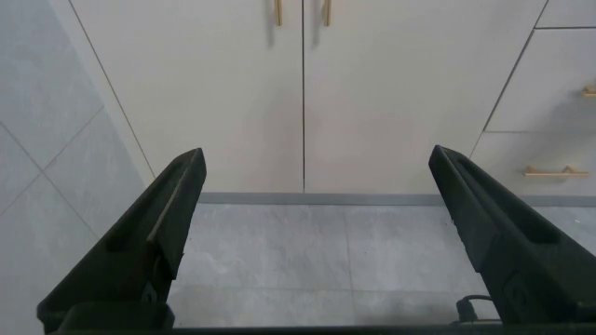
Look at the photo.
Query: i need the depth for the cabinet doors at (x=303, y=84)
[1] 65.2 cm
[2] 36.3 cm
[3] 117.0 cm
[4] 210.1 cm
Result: 1
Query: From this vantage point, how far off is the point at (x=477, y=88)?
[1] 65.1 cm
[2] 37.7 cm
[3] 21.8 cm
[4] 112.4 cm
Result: 1
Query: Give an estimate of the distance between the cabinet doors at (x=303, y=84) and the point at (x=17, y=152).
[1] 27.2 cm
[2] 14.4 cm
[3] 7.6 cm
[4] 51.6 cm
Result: 4
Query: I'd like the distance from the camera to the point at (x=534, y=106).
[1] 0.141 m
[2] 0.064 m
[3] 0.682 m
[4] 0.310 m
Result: 3
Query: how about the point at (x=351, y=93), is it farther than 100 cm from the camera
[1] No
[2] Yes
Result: 1
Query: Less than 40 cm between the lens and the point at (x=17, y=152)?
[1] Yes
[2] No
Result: 2
